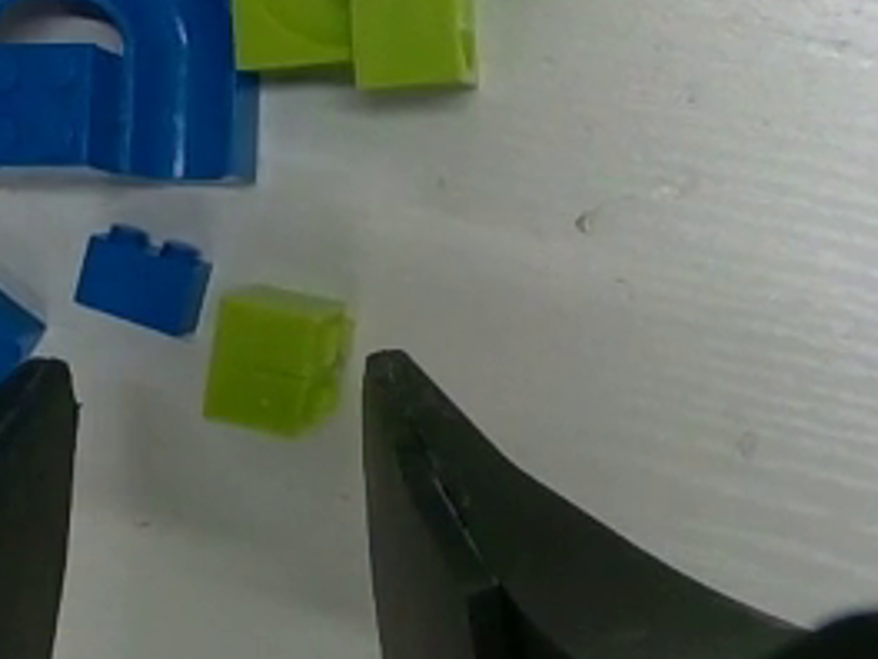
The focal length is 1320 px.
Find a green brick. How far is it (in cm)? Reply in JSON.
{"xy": [414, 11], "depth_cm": 15.7}
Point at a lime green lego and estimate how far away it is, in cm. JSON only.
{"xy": [281, 344], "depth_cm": 16.3}
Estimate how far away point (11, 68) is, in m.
0.176
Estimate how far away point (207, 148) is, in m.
0.173
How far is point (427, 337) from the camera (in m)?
0.173
